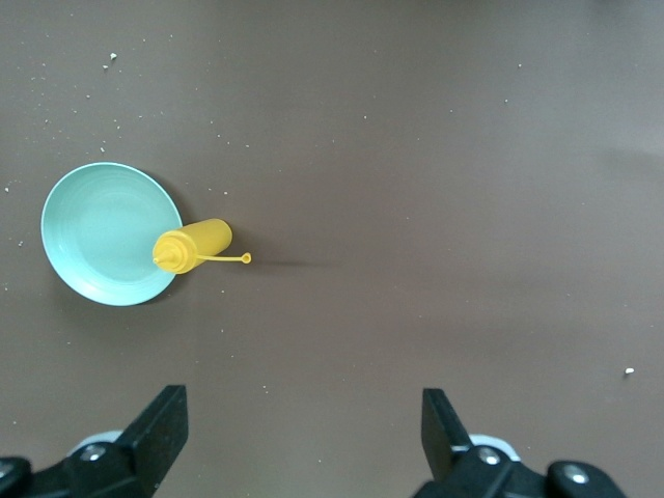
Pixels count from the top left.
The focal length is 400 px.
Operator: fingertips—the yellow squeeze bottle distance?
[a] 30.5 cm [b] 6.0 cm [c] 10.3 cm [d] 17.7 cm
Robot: [a] 30.5 cm
